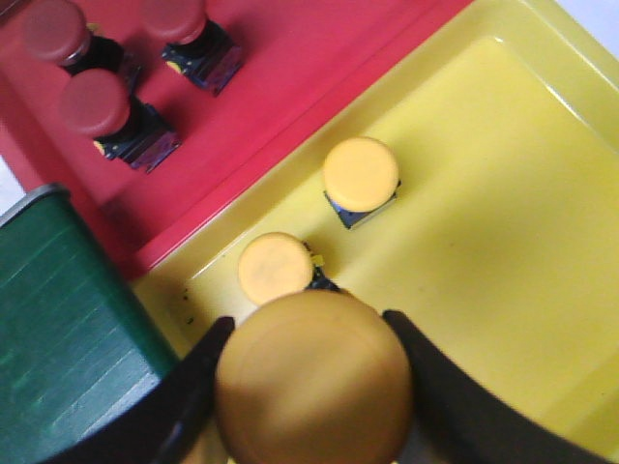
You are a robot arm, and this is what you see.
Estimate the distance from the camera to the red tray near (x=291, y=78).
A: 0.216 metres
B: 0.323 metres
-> B: 0.323 metres
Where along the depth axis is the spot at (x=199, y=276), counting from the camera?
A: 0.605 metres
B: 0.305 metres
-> B: 0.305 metres
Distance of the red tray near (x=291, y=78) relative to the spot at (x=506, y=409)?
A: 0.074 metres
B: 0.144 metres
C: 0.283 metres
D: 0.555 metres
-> C: 0.283 metres
